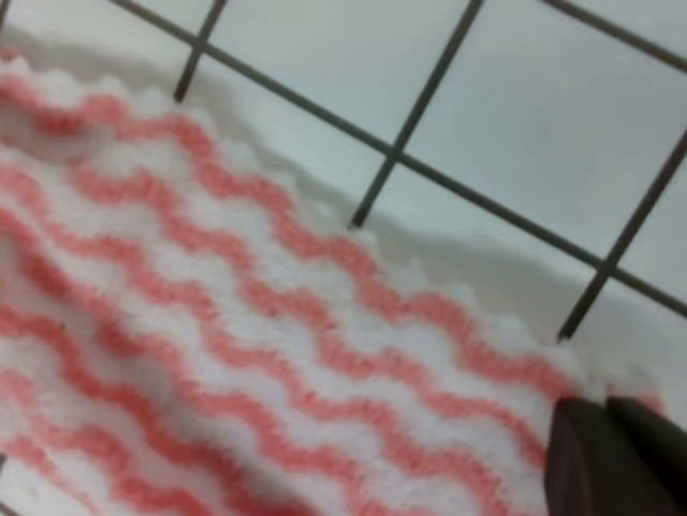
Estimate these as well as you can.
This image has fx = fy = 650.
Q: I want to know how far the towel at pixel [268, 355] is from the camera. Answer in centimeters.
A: 14.3
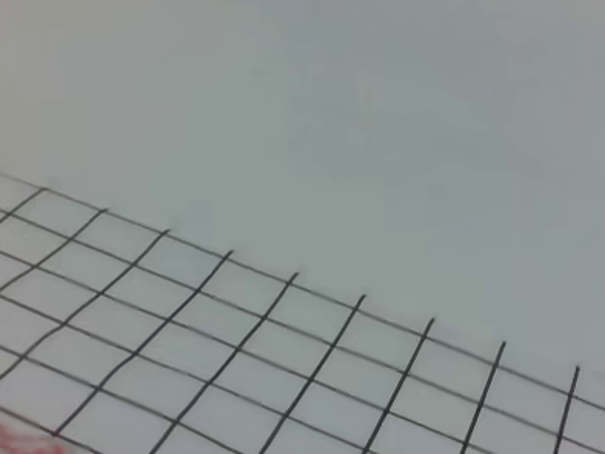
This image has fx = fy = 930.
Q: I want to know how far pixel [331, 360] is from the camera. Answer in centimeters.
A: 55.5
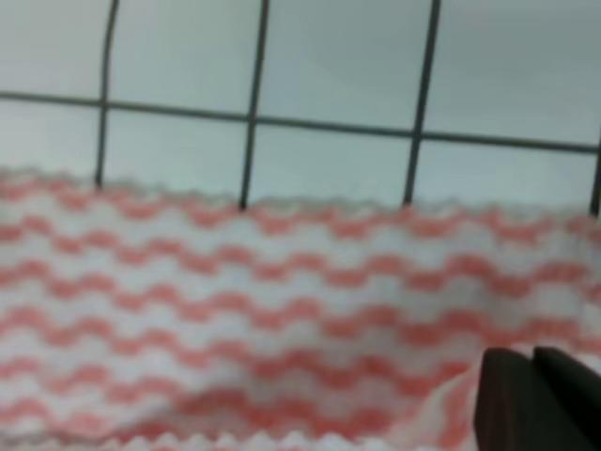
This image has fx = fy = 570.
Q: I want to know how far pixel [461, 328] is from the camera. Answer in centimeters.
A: 16.1
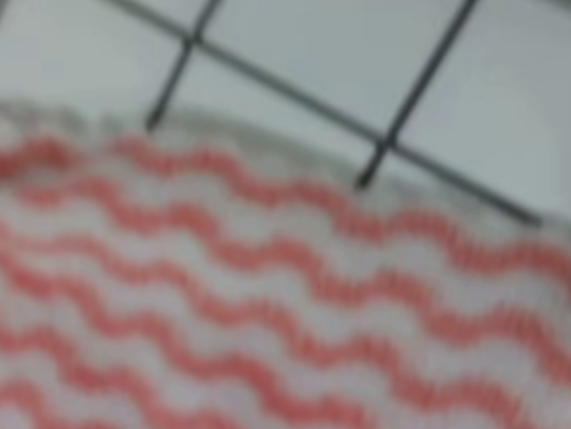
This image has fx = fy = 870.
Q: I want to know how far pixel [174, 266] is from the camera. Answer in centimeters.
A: 19.3
